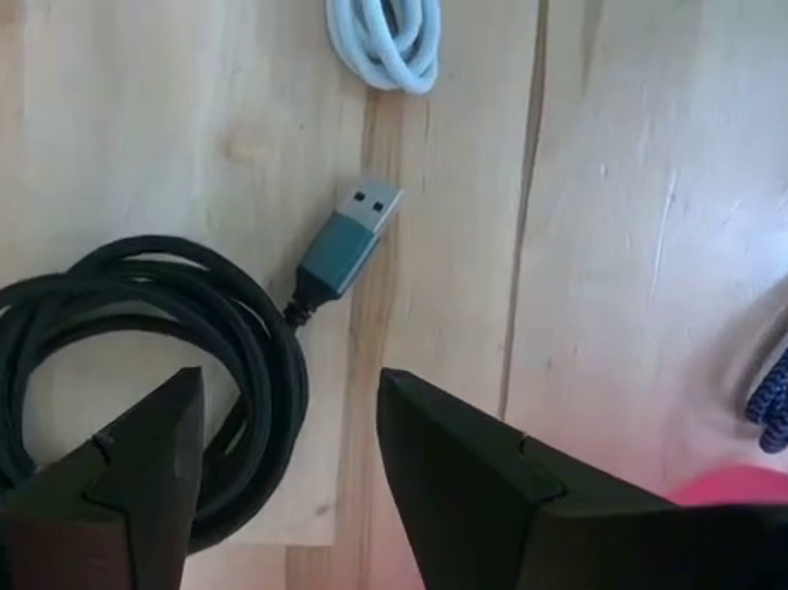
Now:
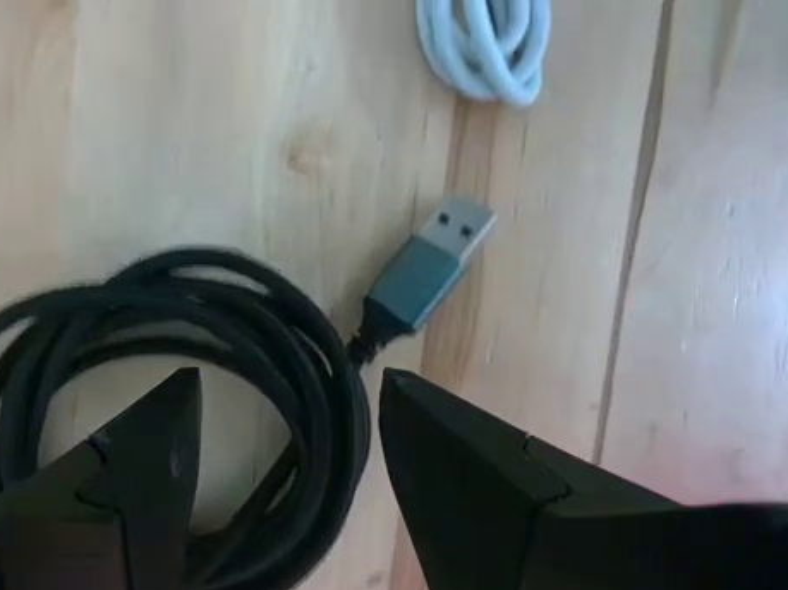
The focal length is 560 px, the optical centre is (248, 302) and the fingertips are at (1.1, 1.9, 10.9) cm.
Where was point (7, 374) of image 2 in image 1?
out of view
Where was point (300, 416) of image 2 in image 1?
[245, 375]
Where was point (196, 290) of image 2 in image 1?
[148, 273]
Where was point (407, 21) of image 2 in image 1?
[319, 23]
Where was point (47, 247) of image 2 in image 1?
[14, 241]
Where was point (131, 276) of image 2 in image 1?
[90, 264]
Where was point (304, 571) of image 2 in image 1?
[259, 502]
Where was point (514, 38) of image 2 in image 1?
[410, 34]
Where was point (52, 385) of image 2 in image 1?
[28, 365]
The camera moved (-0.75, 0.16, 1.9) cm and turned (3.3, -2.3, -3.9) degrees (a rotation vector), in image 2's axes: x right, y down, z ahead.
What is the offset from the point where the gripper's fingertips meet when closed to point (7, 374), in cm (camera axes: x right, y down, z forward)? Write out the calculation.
Match in image 1: out of view, so can't triangulate
Estimated depth ≈ 12.5 cm
Right of the camera = (x − centre x) × depth / focal length = (7 − 248) × 12.5 / 560 = -5.4 cm
Down from the camera = (y − centre y) × depth / focal length = (374 − 302) × 12.5 / 560 = 1.6 cm
Offset = (right, down, depth) − fingertips = (-5.4, 1.6, 12.5) − (1.1, 1.9, 10.9) = (-6.5, -0.3, 1.6) cm
If I closed now, would that point be between the fingertips? no
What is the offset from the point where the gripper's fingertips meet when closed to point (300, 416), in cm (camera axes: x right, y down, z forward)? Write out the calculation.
Match in image 1: (245, 375)
Lens distortion: small
With the camera's turn undone = (245, 375) rotated by (-3.3, 2.3, 3.9) degrees = (261, 408)
Disparity in x = 261 − 300 = -39 px
Pixels from centre = 261 − 248 = 13 px
Depth = (focal length × move right − pixels from centre × move ahead) / disparity = (560 × (-0.75) − 13 × 1.9) / (-39) = (-420 − 24.7) / (-39) = -444.7 / (-39) = 11.4 cm
Right of the camera = (x − centre x) × depth / focal length = (300 − 248) × 11.4 / 560 = 1.1 cm
Down from the camera = (y − centre y) × depth / focal length = (416 − 302) × 11.4 / 560 = 2.3 cm
Offset = (right, down, depth) − fingertips = (1.1, 2.3, 11.4) − (1.1, 1.9, 10.9) = (0.0, 0.4, 0.5) cm
If I closed now, would that point be between the fingertips? yes
